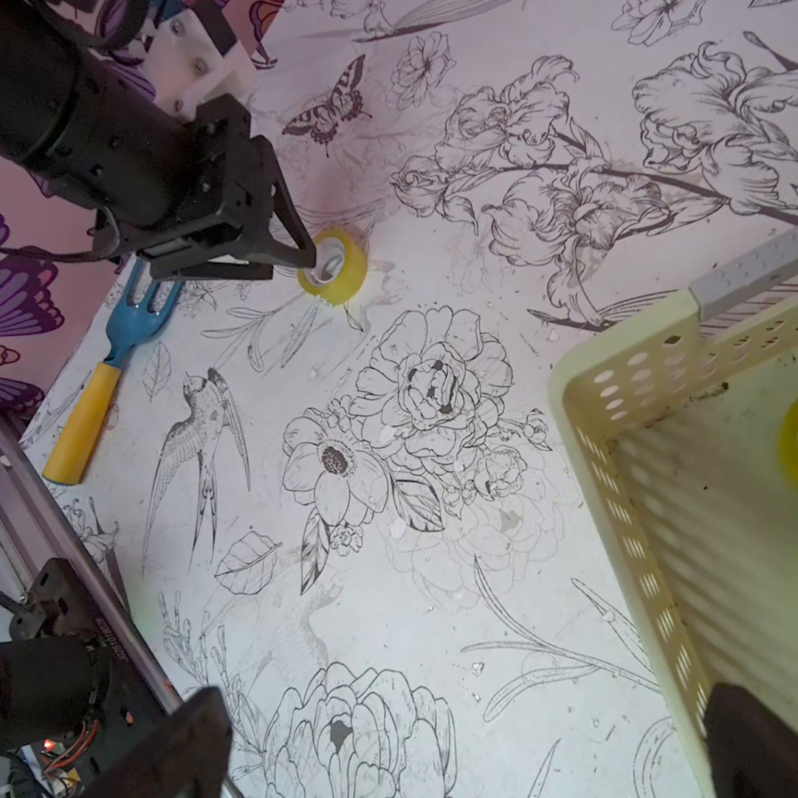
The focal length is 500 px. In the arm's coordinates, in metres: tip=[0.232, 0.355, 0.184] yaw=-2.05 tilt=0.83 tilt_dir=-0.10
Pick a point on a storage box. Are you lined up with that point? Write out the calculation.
Storage box: pixel (640, 367)
Going straight down, the gripper lands at: (601, 646)
Offset right in the picture ≈ 0.031 m
Offset up in the picture ≈ 0.109 m
Picture right, in the arm's axes = (cos(yaw), sin(yaw)) = (cos(-2.05), sin(-2.05)) = (-0.461, -0.887)
Picture up, in the arm's axes = (-sin(yaw), cos(yaw)) = (0.887, -0.461)
Move = offset right × picture right + offset up × picture up = 0.031 × (-0.461, -0.887) + 0.109 × (0.887, -0.461) = (0.082, -0.078) m
Goal = tip + move = (0.232, 0.355) + (0.082, -0.078) = (0.314, 0.277) m
Distance to move = √(0.082² + (-0.078)²) = 0.113 m
Lined up (within 0.02 m)? 0.113 ≥ 0.02, so no
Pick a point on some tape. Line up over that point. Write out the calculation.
Tape: pixel (344, 277)
Going straight down, the gripper lands at: (601, 646)
Offset right in the picture ≈ -0.160 m
Offset up in the picture ≈ 0.222 m
Picture right, in the arm's axes = (cos(yaw), sin(yaw)) = (cos(-2.05), sin(-2.05)) = (-0.461, -0.887)
Picture up, in the arm's axes = (-sin(yaw), cos(yaw)) = (0.887, -0.461)
Move = offset right × picture right + offset up × picture up = -0.160 × (-0.461, -0.887) + 0.222 × (0.887, -0.461) = (0.271, 0.040) m
Goal = tip + move = (0.232, 0.355) + (0.271, 0.040) = (0.503, 0.395) m
Distance to move = √(0.271² + 0.040²) = 0.274 m
Lined up to begin with (within 0.02 m)? 0.274 ≥ 0.02, so no
